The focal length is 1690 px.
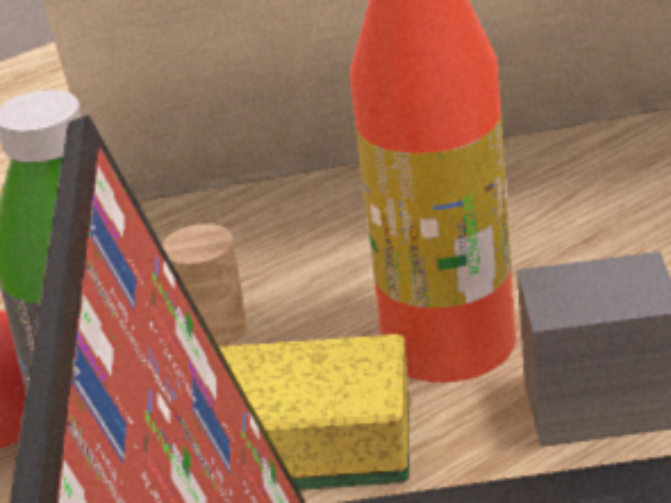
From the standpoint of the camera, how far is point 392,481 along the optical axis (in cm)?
67.8

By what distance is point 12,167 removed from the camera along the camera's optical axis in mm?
629

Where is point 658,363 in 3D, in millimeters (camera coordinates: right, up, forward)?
(129, -45, 668)

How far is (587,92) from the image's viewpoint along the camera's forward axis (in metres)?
0.875

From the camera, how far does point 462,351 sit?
72.1 centimetres

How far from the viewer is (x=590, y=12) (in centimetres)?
80.9

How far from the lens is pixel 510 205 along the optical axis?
33.16 inches

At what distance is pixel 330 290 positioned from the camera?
2.620ft

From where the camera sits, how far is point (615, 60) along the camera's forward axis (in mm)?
852

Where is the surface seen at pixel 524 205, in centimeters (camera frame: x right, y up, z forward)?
(9.4, 2.3, 84.1)

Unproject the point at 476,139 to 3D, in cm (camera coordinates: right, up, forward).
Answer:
(5.6, 4.4, 67.1)

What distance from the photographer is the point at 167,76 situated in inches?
31.14
